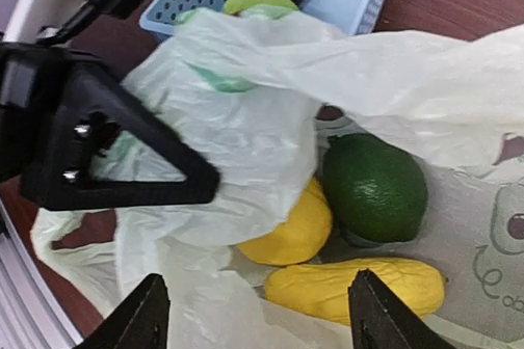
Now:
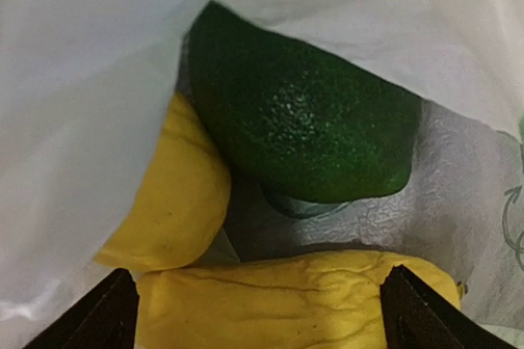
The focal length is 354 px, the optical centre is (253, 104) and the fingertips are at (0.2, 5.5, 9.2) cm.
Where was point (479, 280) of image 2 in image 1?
[456, 296]
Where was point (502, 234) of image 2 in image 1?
[473, 271]
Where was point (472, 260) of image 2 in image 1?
[452, 283]
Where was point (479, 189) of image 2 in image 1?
[460, 243]
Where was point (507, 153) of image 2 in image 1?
[481, 225]
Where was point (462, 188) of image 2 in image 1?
[450, 242]
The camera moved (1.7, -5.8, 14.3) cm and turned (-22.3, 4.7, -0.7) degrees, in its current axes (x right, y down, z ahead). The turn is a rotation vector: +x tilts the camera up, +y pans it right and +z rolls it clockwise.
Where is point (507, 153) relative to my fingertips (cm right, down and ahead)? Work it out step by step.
Same point in image 1: (481, 225)
Lens distortion: too large to triangulate
Depth by eye ≈ 12.6 cm
Right of the camera ≈ 11.2 cm
Down from the camera ≈ 2.2 cm
From the fingertips = (right, down, depth) - fingertips = (11.2, 2.2, 12.6) - (0.2, 5.5, 9.2) = (11.0, -3.3, 3.4) cm
If I closed now, would that point be between the fingertips? no
